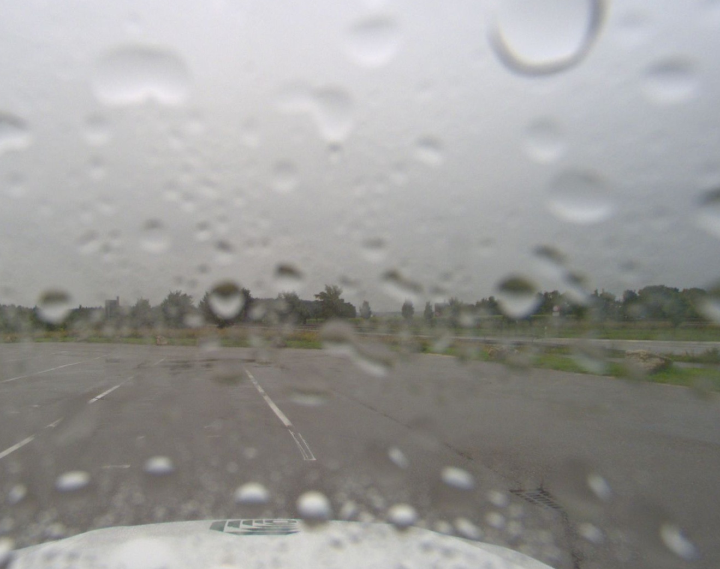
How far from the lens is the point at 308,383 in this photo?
13295 millimetres

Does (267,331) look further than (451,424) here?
Yes

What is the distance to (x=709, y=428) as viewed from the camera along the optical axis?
7.87 meters

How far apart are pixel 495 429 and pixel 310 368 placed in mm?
10292

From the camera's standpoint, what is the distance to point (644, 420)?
8.37 metres

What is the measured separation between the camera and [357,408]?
30.8 ft

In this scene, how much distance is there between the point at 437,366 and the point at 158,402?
10109mm

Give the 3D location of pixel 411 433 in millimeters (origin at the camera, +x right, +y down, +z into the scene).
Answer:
(619, 1962, 7252)

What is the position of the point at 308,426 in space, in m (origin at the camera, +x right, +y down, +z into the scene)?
(-0.79, 2.05, 7.67)

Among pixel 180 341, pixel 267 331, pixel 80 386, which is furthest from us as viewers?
pixel 267 331

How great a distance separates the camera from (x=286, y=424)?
303 inches

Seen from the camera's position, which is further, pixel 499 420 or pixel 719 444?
pixel 499 420

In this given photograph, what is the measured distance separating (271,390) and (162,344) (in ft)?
90.8

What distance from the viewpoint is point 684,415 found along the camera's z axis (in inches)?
343

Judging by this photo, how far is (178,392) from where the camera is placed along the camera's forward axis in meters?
11.4

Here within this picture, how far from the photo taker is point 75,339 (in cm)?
4433

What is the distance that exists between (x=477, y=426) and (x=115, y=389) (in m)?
8.36

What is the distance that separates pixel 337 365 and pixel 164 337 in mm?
22182

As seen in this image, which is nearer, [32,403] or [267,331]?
[32,403]

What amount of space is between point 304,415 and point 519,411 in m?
3.44

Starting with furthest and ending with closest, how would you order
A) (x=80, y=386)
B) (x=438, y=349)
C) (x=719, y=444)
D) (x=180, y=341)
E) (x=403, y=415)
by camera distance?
(x=180, y=341) > (x=438, y=349) > (x=80, y=386) > (x=403, y=415) > (x=719, y=444)

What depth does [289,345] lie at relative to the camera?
3147 centimetres

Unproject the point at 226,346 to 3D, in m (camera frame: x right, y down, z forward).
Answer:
(-8.72, 3.91, 32.98)
